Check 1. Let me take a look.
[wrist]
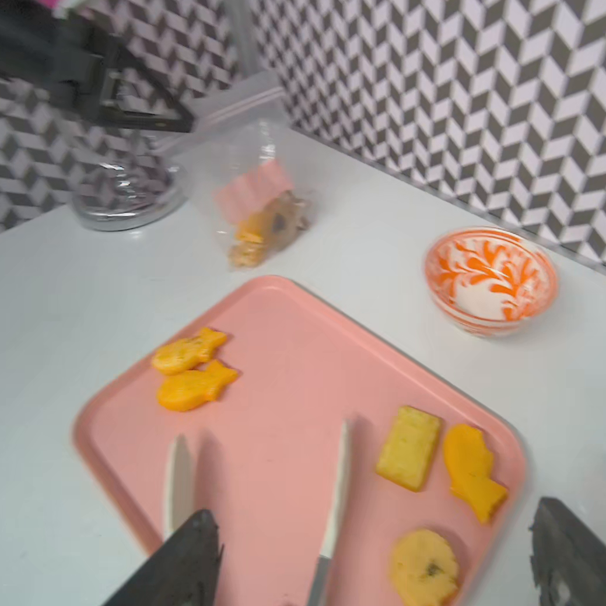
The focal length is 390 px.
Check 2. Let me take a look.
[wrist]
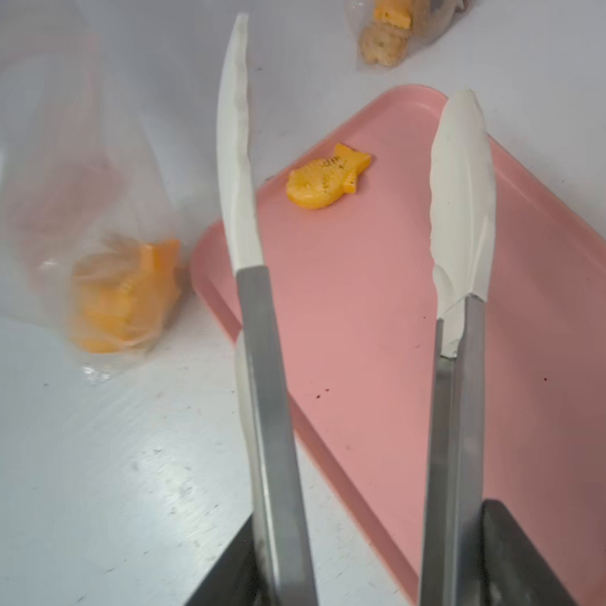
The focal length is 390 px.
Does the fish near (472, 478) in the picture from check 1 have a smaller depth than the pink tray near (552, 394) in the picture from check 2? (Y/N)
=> N.
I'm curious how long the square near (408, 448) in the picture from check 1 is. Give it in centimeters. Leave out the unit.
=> 5.6
